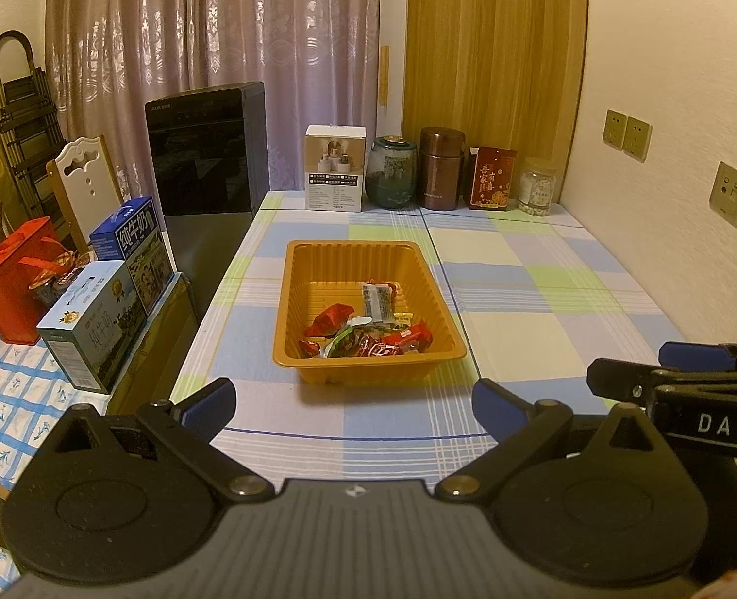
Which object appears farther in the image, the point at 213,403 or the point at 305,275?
the point at 305,275

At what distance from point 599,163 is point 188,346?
138.3 cm

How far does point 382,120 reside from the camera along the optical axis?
3.969ft

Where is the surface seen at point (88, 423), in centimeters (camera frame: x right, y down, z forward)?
(-7.0, 3.2, 6.7)

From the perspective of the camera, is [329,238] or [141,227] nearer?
[329,238]

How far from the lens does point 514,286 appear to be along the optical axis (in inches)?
24.33

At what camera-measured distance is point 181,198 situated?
38.34 inches

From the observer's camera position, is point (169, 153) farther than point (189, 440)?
Yes

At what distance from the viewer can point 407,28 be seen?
2.225 ft

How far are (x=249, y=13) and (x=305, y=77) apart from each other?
1.449ft

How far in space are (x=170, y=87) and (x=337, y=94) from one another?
838 millimetres

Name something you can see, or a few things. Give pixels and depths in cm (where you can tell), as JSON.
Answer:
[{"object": "red bag", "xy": [11, 276]}, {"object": "counter", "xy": [533, 296], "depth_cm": 59.2}, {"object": "black appliance", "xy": [209, 156], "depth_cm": 90.5}, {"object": "small jar", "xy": [536, 185], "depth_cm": 83.7}, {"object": "orange tray", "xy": [364, 257], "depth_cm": 58.8}, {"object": "white box", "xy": [335, 168], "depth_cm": 76.4}]

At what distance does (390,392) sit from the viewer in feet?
1.385

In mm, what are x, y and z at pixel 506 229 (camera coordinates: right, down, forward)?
(328, -165, 806)

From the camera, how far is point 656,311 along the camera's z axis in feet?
1.848

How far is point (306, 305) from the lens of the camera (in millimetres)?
540

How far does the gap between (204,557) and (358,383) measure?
1.299ft

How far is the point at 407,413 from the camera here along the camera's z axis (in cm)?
40.0
